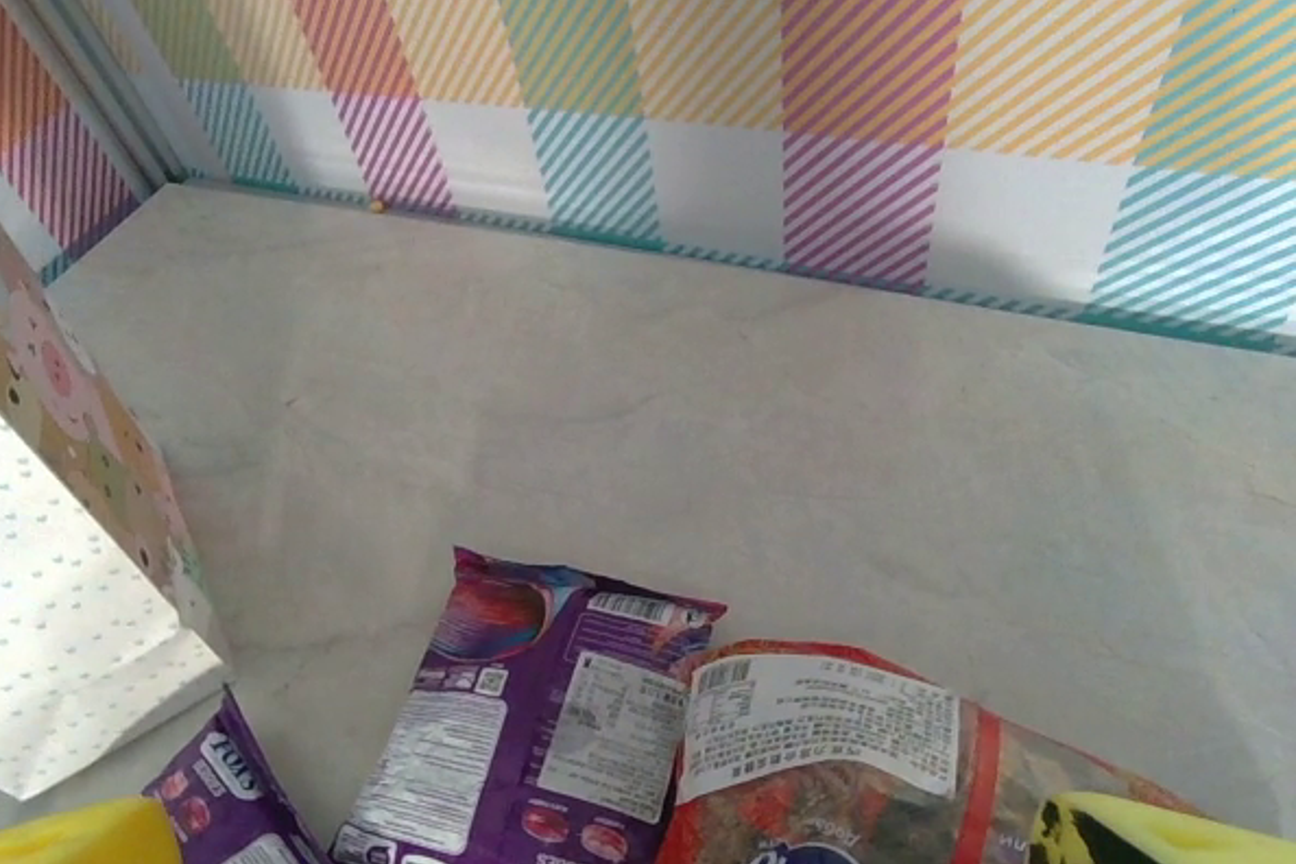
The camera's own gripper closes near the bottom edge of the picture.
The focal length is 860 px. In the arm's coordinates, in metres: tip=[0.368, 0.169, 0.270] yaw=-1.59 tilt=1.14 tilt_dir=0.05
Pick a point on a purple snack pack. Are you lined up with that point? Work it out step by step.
Purple snack pack: pixel (507, 821)
Where the gripper would land if it went straight down: below the picture
Gap right in the picture ≈ -0.074 m
Gap up in the picture ≈ 0.085 m
Picture right, in the arm's axes = (cos(yaw), sin(yaw)) = (cos(-1.59), sin(-1.59)) = (-0.019, -1.000)
Picture up, in the arm's axes = (-sin(yaw), cos(yaw)) = (1.000, -0.019)
Move = gap right × picture right + gap up × picture up = -0.074 × (-0.019, -1.000) + 0.085 × (1.000, -0.019) = (0.086, 0.072) m
New position = tip + move = (0.368, 0.169) + (0.086, 0.072) = (0.454, 0.241) m
Distance to move = √(0.086² + 0.072²) = 0.112 m
Lined up (within 0.02 m)? 0.112 ≥ 0.02, so no
